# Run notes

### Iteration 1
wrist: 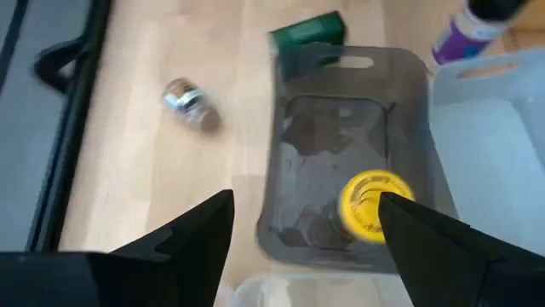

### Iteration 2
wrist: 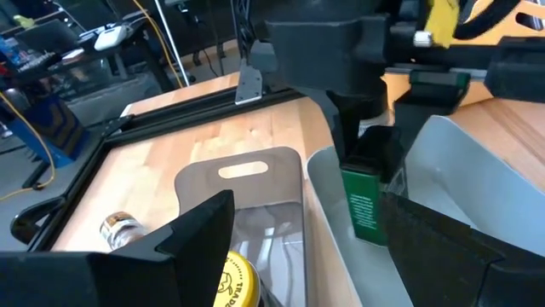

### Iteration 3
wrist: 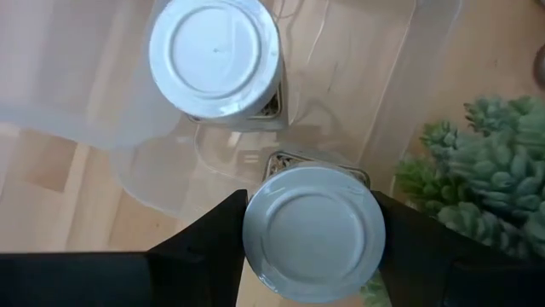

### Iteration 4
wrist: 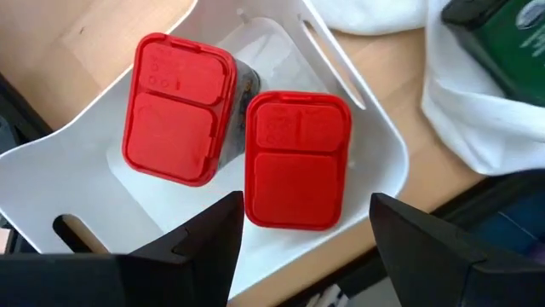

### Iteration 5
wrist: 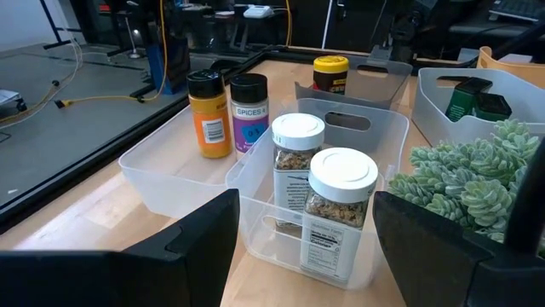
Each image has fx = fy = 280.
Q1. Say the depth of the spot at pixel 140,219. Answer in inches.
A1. 11.7in.

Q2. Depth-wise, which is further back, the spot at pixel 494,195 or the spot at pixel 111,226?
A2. The spot at pixel 111,226.

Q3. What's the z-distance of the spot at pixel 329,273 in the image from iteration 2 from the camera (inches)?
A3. 8.8in.

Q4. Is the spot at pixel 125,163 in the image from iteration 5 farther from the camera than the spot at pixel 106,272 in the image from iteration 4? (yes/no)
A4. Yes.

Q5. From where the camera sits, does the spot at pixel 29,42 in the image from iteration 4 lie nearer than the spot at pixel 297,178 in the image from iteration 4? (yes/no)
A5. No.

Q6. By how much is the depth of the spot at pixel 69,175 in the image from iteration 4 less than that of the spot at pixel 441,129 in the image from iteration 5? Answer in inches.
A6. 6.9in.

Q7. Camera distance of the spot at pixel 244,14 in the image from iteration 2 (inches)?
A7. 15.1in.

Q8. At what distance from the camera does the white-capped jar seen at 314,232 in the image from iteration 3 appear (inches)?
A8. 3.4in.

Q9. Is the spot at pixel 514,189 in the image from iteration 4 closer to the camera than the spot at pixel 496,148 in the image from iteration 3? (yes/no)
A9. No.

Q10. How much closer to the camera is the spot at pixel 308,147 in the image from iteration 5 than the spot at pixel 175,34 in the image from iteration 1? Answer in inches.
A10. 6.3in.

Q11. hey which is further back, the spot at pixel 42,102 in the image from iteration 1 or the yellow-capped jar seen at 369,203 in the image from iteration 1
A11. The spot at pixel 42,102 in the image from iteration 1.

